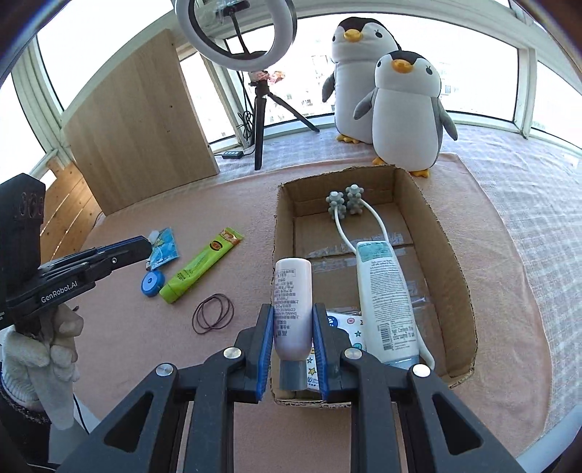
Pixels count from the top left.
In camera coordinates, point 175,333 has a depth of 27.0 centimetres.
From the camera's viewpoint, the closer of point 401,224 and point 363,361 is point 363,361.
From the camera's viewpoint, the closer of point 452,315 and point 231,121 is point 452,315.
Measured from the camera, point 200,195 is 46.5 centimetres away.
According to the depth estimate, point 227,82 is 40.9 centimetres from the camera.
